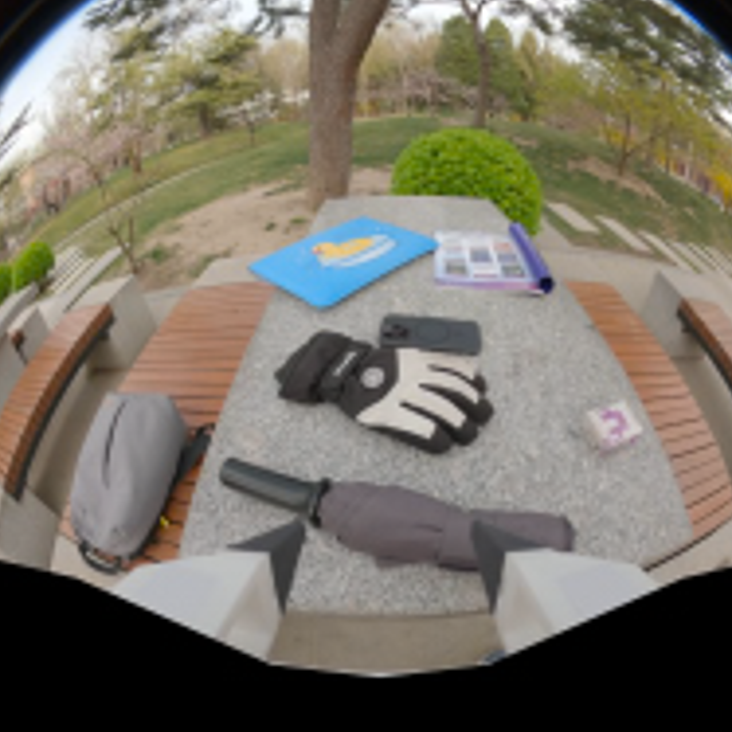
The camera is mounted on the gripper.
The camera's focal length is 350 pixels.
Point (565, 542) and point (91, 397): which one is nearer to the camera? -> Point (565, 542), I think.
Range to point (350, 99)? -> Its depth is about 2220 mm.
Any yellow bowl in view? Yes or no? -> No
